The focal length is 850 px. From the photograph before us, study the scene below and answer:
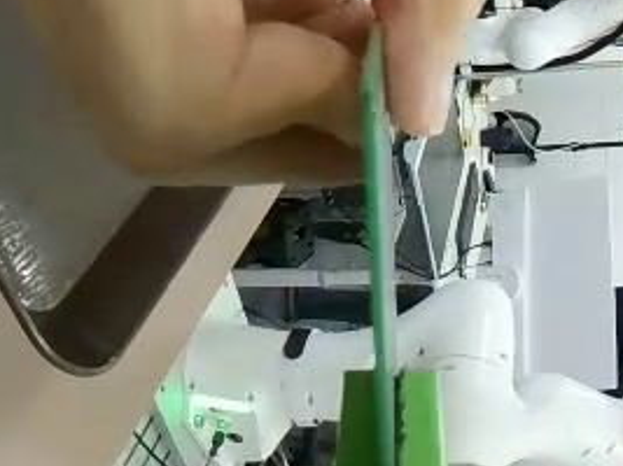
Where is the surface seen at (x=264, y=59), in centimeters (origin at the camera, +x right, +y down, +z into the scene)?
(-0.9, -3.2, 15.3)

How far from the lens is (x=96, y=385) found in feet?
2.119

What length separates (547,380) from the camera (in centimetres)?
98.6

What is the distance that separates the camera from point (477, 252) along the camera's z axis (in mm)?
2526

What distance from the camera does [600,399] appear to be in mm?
1006

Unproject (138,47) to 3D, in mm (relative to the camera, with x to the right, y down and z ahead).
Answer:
(-31, -32, 143)

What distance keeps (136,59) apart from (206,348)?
90.4cm

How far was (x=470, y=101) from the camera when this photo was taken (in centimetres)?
271.5

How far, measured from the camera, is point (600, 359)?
2079mm

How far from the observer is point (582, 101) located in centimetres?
465.0

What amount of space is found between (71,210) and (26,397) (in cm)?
28.3

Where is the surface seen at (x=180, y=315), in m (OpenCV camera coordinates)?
(-0.122, 0.077, 0.775)

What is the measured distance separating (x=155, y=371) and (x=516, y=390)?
45.2cm

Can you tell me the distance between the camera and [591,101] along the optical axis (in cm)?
462.9

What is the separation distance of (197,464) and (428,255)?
1.302m

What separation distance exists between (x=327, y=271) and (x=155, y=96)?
2507mm

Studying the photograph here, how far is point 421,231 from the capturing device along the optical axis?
2.198 m

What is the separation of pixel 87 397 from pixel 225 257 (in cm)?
27.2
